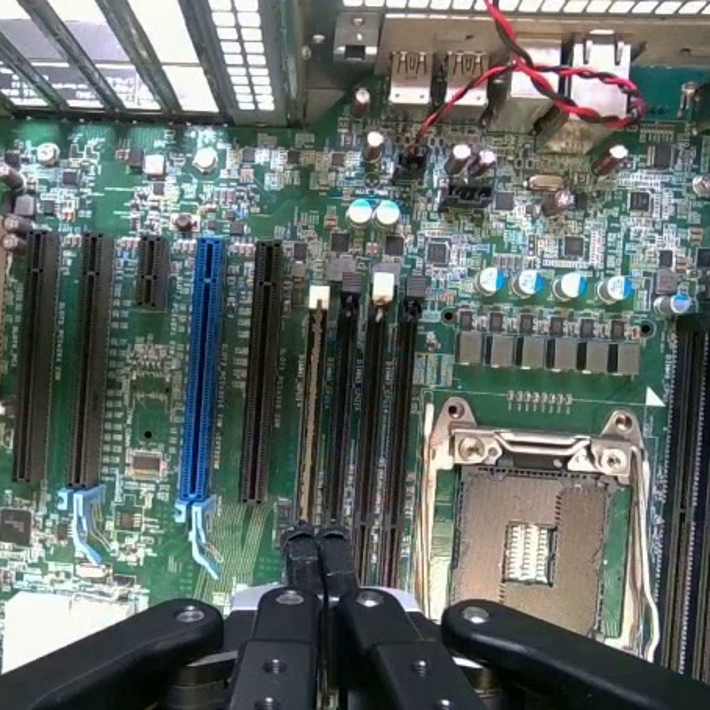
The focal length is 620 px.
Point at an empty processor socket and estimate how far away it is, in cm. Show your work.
Location: (534, 534)
Edge pixels: (459, 544), (600, 557)
Span in pixels = sqrt((600 - 459)^2 + (557 - 544)^2) = 142 px
Physical span ≈ 4.7 cm
Distance from the camera = focal length * physical span / span in pixels = 620 * 4.7 / 142 = 20.5 cm
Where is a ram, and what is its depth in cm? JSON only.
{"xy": [313, 416], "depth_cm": 20.4}
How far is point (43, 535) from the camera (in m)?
0.224
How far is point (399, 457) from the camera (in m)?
0.209
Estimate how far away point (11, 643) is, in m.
0.215
